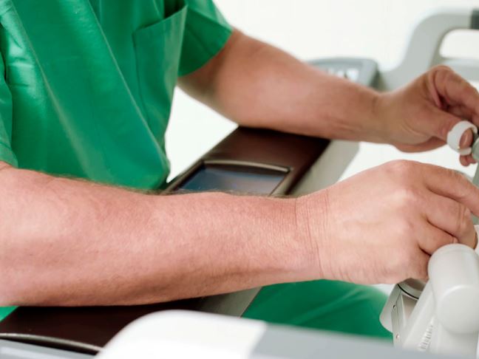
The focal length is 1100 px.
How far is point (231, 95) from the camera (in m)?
1.385
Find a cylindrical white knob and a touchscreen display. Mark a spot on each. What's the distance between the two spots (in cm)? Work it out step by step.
Cylindrical white knob: at (460, 289), depth ≈ 80.1 cm
Touchscreen display: at (234, 179), depth ≈ 122.0 cm
Gap in the image plane ≈ 20.4 cm
Depth gap = 122.0 − 80.1 = 41.9 cm
Distance = √(gap in the image plane² + depth gap²) = √(20.4² + 41.9²) = 46.6 cm
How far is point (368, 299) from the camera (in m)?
1.270
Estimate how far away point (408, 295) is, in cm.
96.9
